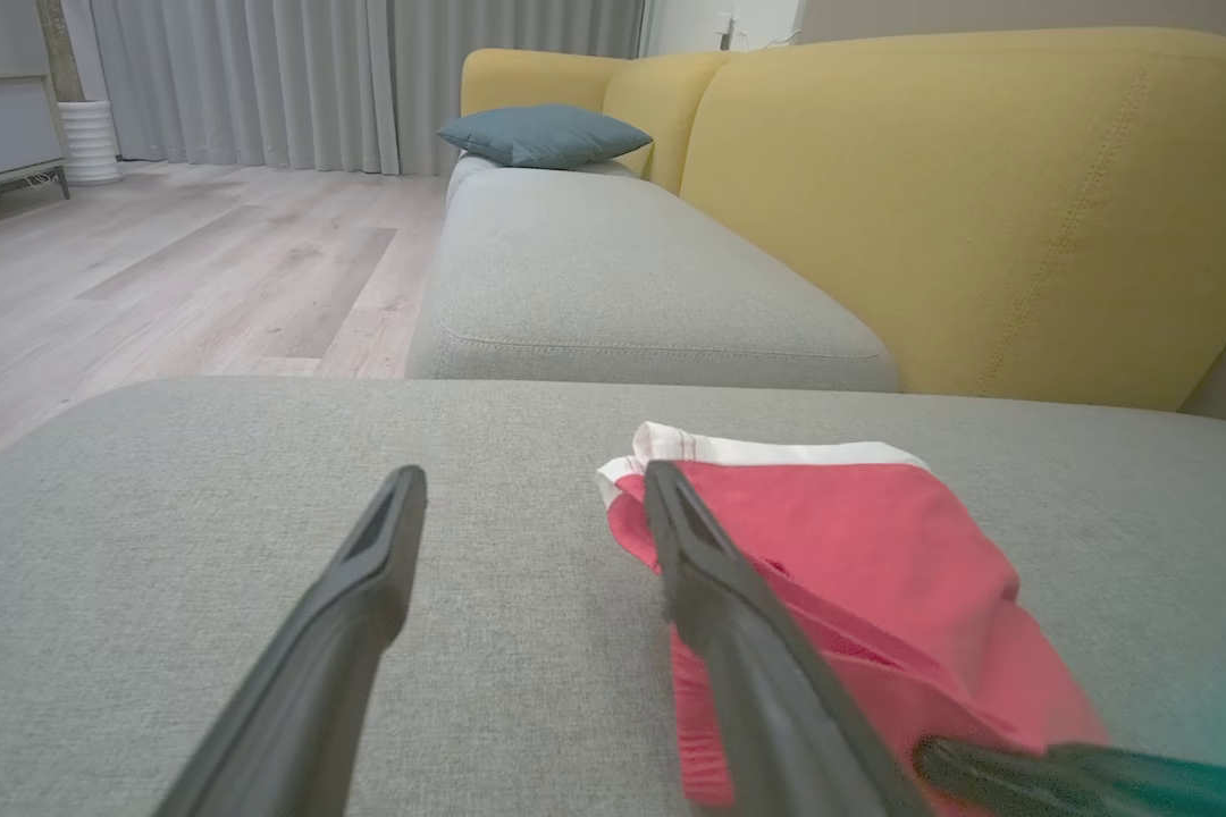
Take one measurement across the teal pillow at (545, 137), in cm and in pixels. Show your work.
Physical size ≈ 62.7 cm
Endpoints: (442, 137), (649, 137)
Size in pixels = 649 - 442 = 207 px
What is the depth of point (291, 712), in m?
0.060
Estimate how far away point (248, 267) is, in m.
1.732
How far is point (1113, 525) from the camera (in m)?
0.290
